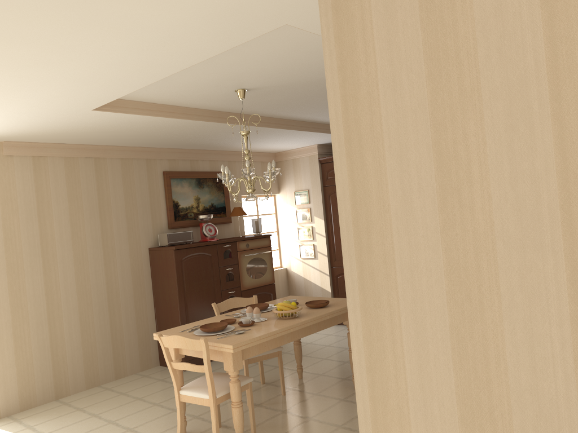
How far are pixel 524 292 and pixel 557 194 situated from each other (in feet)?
0.88

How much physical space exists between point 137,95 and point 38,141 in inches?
61.5

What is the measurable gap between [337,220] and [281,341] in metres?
3.29

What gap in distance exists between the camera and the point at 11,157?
15.4ft

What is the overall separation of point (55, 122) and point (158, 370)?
114 inches

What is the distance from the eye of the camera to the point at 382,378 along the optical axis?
5.32ft

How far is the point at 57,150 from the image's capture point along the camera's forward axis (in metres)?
4.99

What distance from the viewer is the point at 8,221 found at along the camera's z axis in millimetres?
4629

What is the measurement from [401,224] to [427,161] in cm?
21

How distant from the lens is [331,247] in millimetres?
6873

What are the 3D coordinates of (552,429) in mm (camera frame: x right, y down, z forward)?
(679, 551, 1291)

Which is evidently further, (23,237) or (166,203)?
(166,203)

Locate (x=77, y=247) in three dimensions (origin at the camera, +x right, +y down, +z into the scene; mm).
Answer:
(-2155, 318, 5088)

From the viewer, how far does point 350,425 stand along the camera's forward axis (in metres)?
3.63

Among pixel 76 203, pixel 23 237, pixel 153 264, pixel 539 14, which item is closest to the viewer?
pixel 539 14

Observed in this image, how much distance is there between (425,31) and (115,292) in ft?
15.5

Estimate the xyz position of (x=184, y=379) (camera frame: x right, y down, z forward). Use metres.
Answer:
(-1.06, 1.66, 5.10)

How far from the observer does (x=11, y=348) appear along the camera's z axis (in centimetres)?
457

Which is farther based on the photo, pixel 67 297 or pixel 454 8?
pixel 67 297

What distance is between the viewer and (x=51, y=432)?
4053 mm

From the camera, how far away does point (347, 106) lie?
5.39ft

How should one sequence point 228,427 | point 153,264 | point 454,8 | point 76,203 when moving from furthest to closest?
point 153,264
point 76,203
point 228,427
point 454,8

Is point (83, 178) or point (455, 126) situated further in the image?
point (83, 178)
